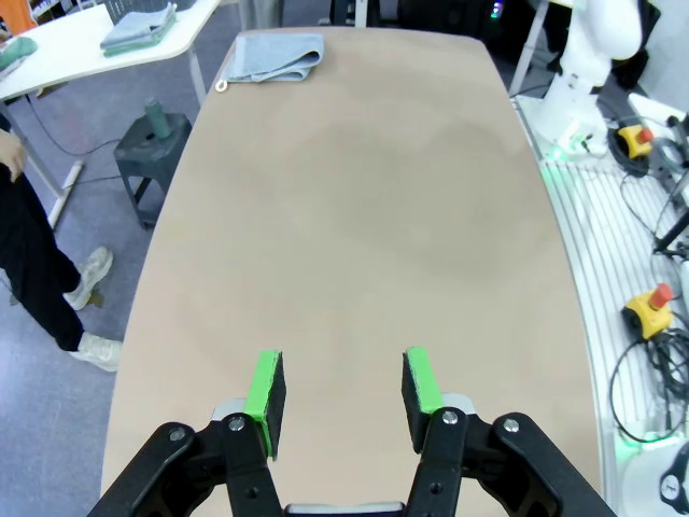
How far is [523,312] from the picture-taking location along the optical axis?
1.530 feet

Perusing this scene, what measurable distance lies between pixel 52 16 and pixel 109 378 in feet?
11.42

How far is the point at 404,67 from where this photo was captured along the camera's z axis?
2.396 feet

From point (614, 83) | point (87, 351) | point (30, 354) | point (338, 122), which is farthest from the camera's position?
point (614, 83)

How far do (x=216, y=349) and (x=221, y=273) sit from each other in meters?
0.10

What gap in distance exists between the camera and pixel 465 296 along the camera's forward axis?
0.48 m

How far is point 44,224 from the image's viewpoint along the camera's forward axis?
989 mm

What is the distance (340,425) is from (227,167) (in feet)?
1.36

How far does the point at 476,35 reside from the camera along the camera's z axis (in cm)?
166.4

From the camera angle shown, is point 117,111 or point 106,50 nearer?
point 106,50

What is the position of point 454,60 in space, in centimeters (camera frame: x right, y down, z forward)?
(24.6, -45.1, 75.6)

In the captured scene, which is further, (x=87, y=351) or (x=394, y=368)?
(x=87, y=351)

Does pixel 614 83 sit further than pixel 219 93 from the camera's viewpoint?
Yes

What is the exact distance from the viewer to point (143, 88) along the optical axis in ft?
7.10

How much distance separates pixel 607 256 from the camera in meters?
0.68

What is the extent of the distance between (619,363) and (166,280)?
750 mm

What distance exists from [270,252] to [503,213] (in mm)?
340

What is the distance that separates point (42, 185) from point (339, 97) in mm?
2044

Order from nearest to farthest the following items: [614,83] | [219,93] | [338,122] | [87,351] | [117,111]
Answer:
[338,122] → [219,93] → [87,351] → [117,111] → [614,83]

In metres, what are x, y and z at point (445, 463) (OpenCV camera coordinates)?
(0.025, 0.047, 0.084)

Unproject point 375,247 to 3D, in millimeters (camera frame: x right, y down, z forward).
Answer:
(42, -25, 512)

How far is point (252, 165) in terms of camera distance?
0.58m

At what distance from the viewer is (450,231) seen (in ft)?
1.73
